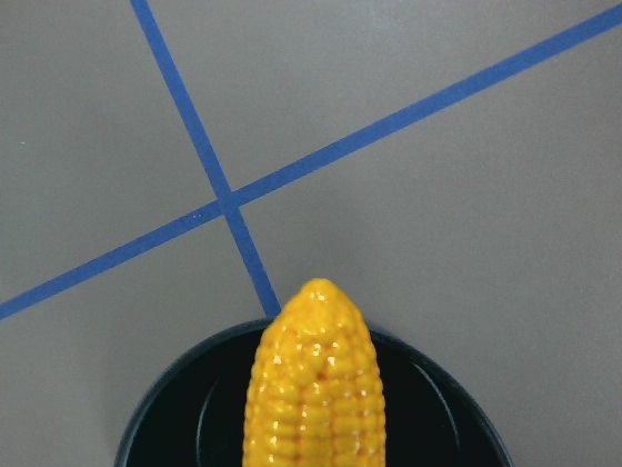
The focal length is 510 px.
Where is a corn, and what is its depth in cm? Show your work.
Location: (314, 414)
Opposite edges: (247, 406), (383, 406)
Apparent size = 383 - 247 = 136 px
Actual size ≈ 4.7 cm
Distance = focal length * actual size / apparent size = 510 * 4.7 / 136 = 17.6 cm
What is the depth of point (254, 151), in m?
0.308
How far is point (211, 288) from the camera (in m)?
0.311
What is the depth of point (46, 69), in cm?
33.7
